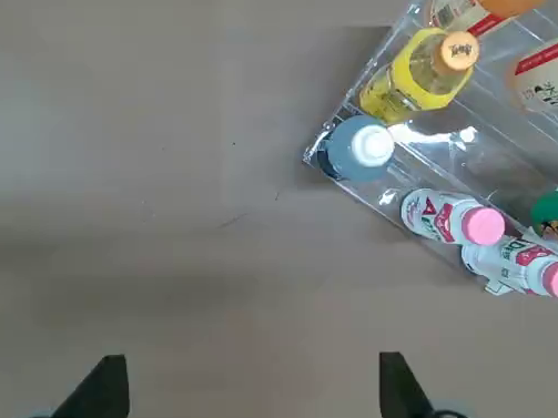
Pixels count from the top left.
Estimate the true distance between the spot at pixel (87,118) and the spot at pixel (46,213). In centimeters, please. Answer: 15.3 cm
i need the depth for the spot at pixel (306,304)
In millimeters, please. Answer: 645 mm
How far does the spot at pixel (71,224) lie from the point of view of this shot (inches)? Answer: 24.8 in
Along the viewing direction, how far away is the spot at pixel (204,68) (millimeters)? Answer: 613 mm
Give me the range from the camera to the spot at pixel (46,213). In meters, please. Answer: 0.628 m
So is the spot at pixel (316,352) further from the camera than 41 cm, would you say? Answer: yes
